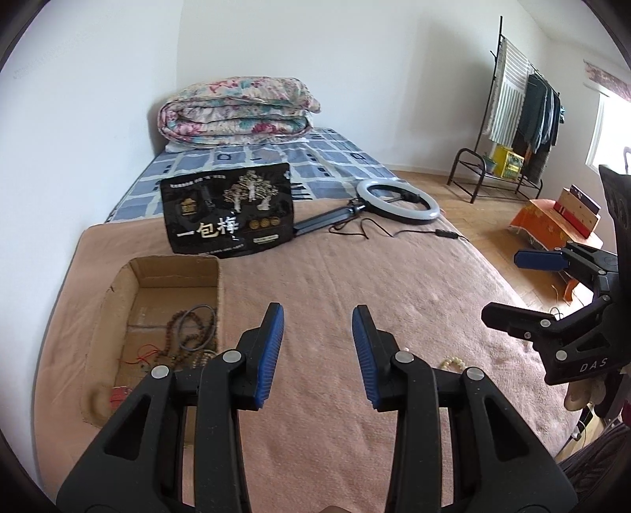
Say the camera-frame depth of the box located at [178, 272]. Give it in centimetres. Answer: Looks like 33.1 centimetres.
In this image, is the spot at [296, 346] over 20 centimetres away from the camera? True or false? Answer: True
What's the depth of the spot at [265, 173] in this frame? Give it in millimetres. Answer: 401 millimetres or so.
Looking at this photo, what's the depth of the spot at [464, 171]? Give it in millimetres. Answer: Close to 1978 millimetres.
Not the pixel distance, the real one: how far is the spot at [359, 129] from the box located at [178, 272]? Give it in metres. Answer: ~1.649 metres
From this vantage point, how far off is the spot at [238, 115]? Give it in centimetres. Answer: 91.8 centimetres.
